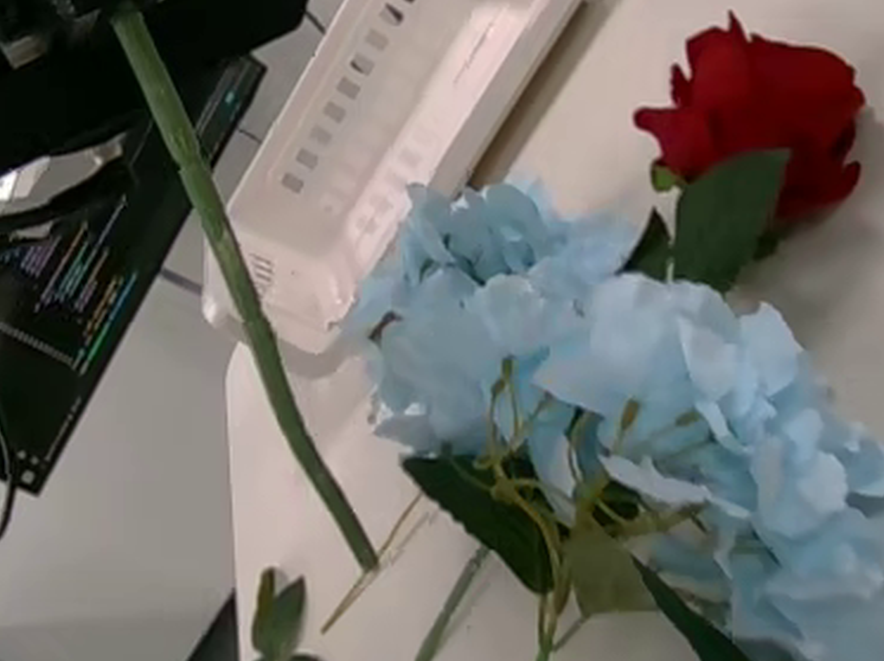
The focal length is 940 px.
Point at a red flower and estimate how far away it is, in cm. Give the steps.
Location: (731, 93)
Endpoints: (672, 81), (847, 154)
Span in pixels = sqrt((847 - 672)^2 + (154 - 81)^2) = 190 px
True span: about 6.8 cm
Depth = focal length * true span / span in pixels = 940 * 6.8 / 190 = 33.6 cm
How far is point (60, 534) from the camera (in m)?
2.727
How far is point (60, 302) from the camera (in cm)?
193.4
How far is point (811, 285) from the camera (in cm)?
32.7
